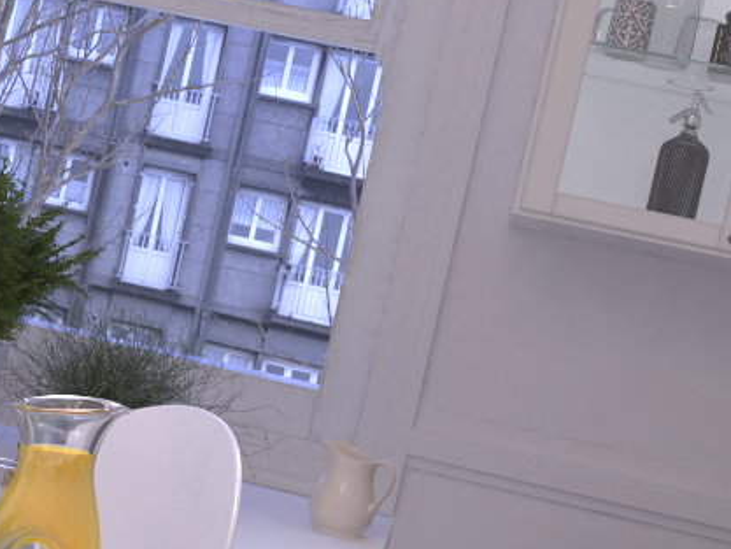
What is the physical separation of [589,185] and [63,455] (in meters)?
1.69

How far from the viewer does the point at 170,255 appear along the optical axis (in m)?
6.71

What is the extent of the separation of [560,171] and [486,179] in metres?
0.42

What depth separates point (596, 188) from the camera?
9.44ft

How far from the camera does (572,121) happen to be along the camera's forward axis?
113 inches

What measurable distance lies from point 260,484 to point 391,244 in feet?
1.92

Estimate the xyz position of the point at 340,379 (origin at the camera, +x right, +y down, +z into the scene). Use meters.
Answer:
(-0.05, 0.23, 3.33)

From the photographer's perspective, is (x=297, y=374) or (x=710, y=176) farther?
(x=297, y=374)

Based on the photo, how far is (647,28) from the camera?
288cm

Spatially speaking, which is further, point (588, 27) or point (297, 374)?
point (297, 374)

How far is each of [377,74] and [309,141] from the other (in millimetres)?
402

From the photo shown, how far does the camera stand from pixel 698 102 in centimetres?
287

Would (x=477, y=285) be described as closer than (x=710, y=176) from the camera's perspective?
No

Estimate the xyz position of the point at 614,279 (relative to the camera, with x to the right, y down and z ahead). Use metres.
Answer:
(0.51, 0.01, 3.27)

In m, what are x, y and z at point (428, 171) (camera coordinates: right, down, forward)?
(0.13, -0.22, 3.30)

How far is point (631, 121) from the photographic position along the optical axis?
2878mm

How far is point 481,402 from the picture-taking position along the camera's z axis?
3277 millimetres

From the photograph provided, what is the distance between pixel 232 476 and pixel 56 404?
0.51 metres

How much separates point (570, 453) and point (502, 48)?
2.80 feet

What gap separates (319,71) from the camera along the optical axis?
6.68 m

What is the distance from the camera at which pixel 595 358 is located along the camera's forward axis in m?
3.26

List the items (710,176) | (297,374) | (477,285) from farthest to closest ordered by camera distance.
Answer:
(297,374), (477,285), (710,176)

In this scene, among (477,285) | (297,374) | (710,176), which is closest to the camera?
(710,176)
